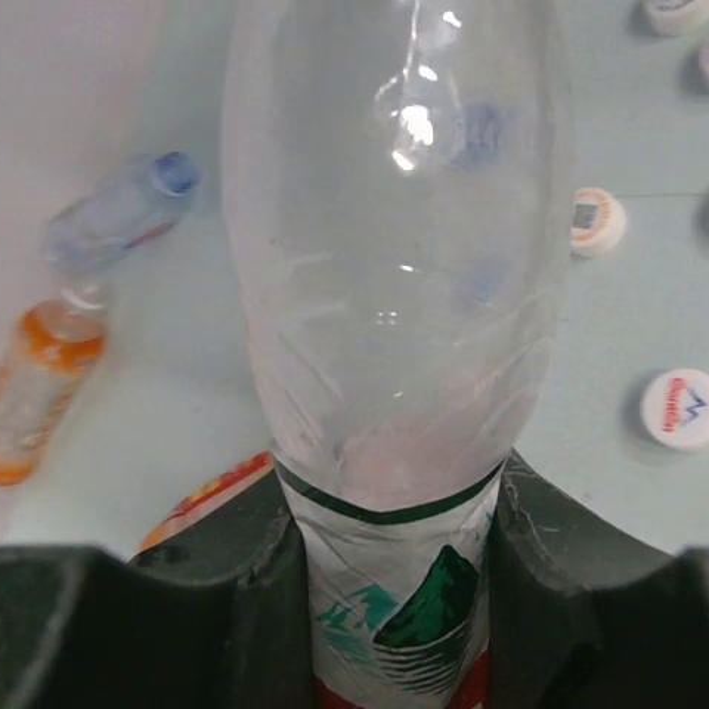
<question>Does going left move the gripper toward the blue cap at x=173, y=170?
1) No 2) Yes</question>
<answer>2</answer>
<question>In this photo, is the bottle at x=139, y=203 on the right or the left side of the gripper?
1) right 2) left</question>
<answer>2</answer>
